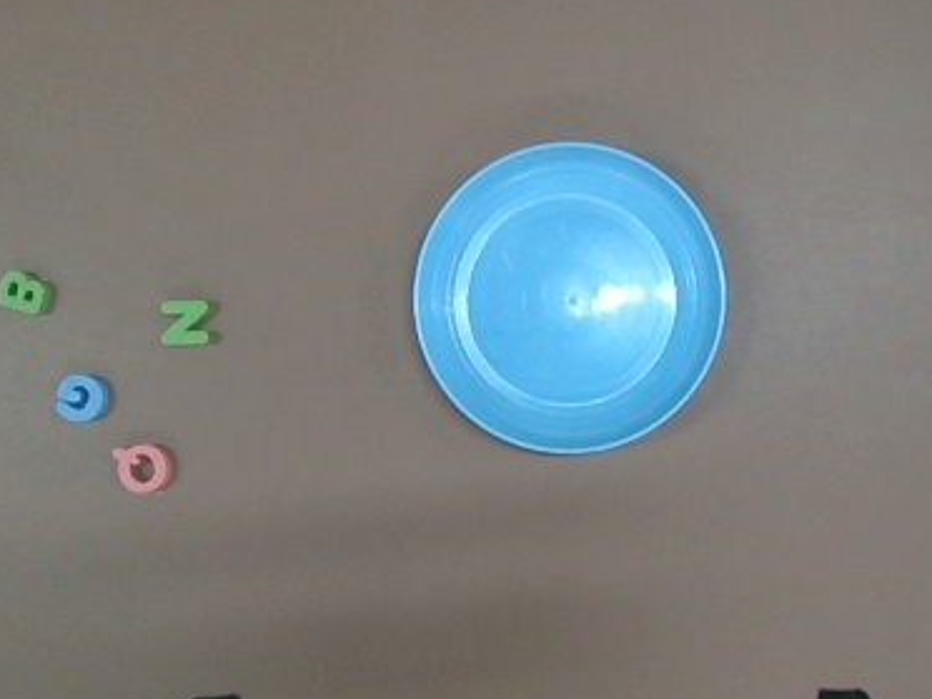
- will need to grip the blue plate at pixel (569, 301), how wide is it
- About 199 millimeters, judging by the image.
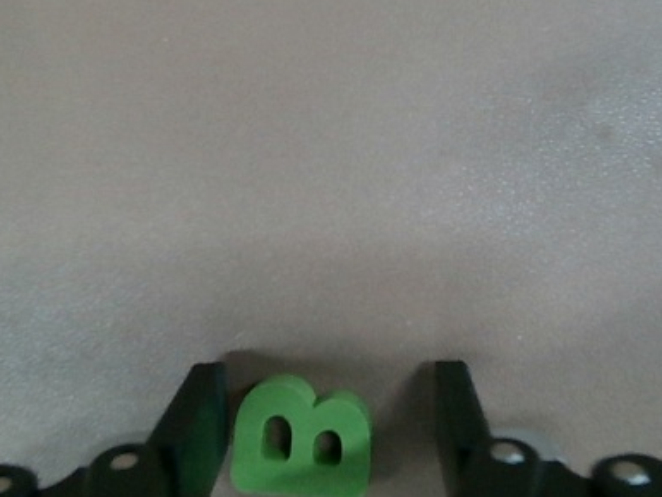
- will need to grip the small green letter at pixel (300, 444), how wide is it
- About 31 millimeters, judging by the image.
